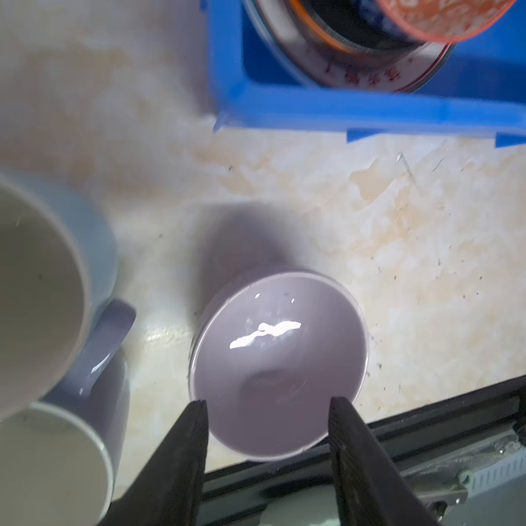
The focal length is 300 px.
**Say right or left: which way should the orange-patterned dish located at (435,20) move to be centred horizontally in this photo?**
left

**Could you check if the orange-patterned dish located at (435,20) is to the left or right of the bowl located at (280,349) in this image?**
right

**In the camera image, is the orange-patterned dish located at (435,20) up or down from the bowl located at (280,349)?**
up

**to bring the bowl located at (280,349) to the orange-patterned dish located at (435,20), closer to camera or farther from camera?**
closer

